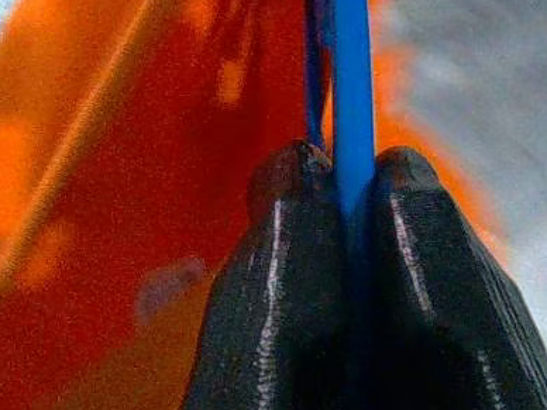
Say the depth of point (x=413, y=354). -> 63 millimeters
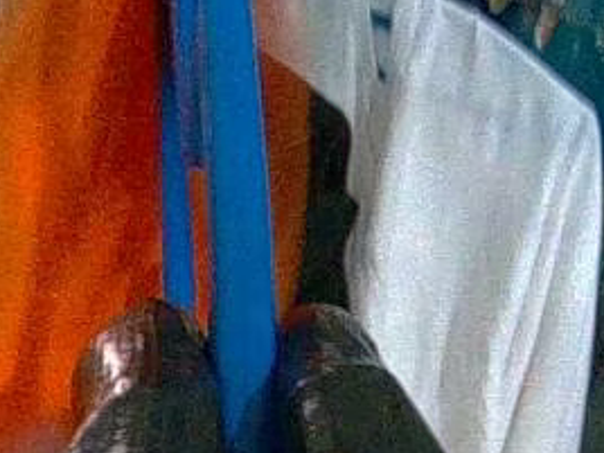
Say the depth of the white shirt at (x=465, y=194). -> 769 millimeters
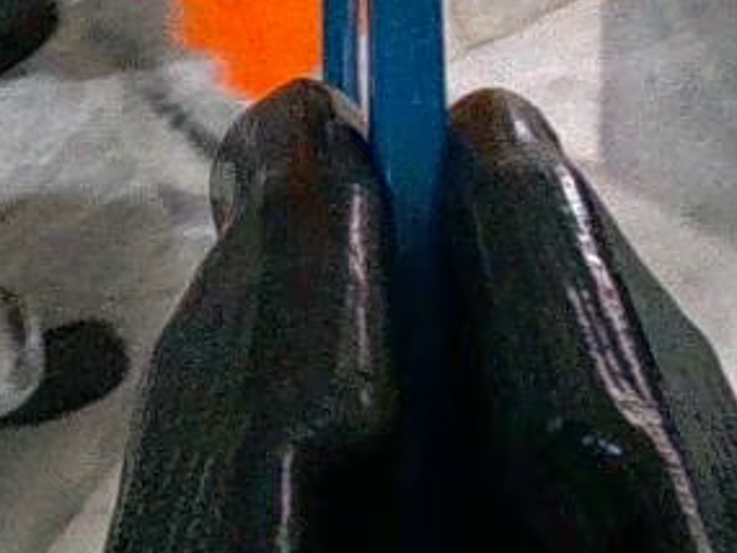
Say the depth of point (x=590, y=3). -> 897 millimeters
